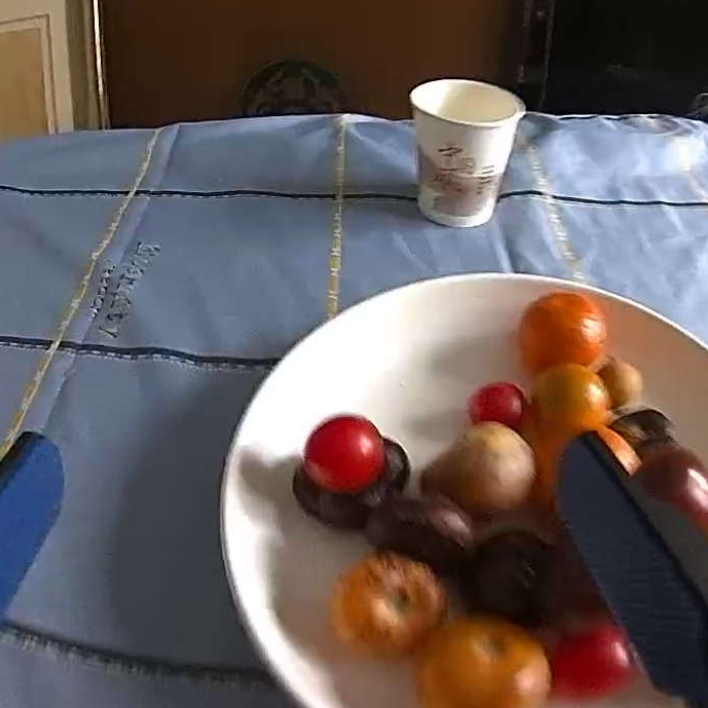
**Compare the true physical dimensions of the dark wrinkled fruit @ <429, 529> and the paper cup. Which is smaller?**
the dark wrinkled fruit

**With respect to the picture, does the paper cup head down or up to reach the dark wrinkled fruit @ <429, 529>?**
down

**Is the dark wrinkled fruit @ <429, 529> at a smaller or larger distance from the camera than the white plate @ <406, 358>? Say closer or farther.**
closer

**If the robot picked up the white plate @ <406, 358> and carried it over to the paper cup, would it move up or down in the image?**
up

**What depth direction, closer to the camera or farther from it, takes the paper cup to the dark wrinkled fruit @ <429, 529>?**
closer

